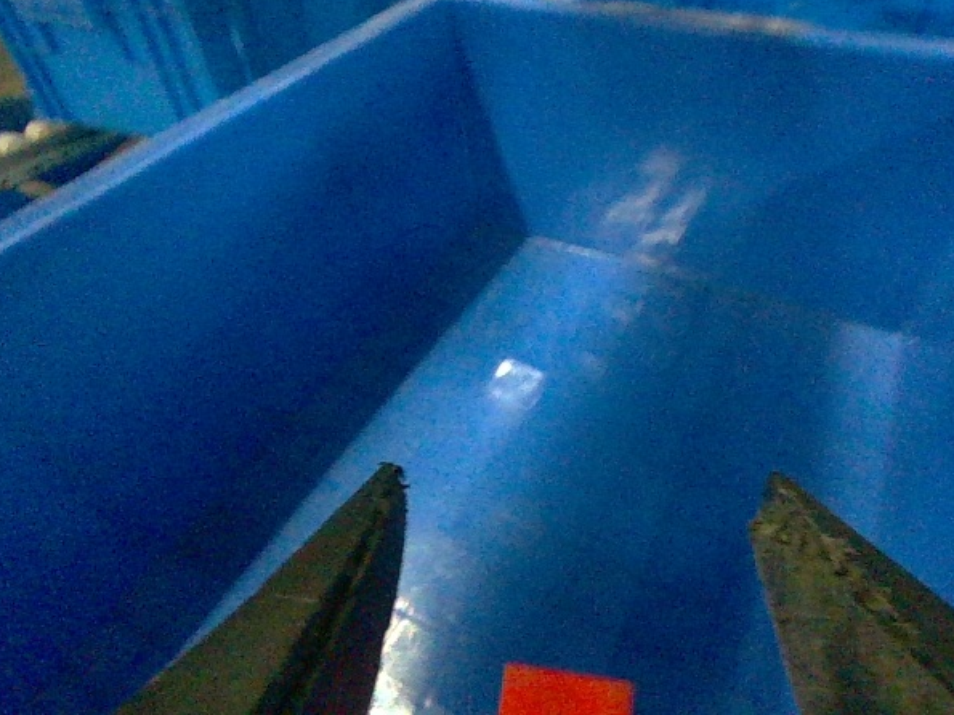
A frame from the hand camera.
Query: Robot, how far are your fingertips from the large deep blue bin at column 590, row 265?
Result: 375 mm
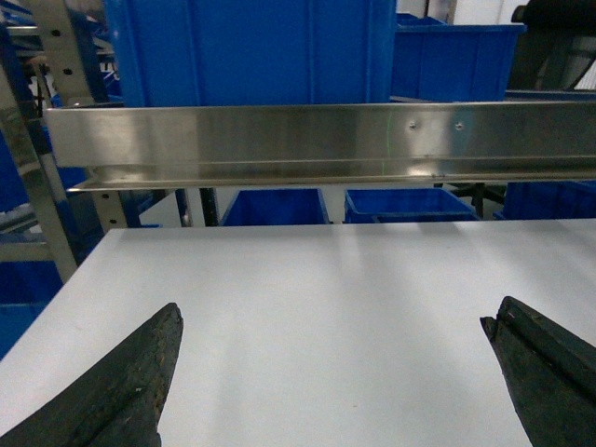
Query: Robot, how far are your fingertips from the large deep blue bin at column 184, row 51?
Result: 424 mm
